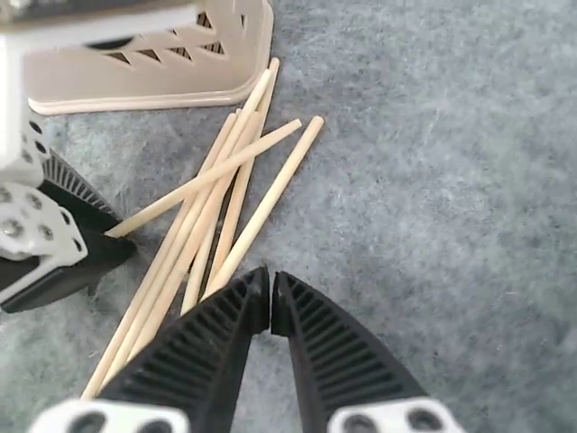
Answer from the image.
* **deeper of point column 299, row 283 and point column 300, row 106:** point column 300, row 106
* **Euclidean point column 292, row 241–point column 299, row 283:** 0.06 m
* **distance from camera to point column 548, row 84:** 0.18 m
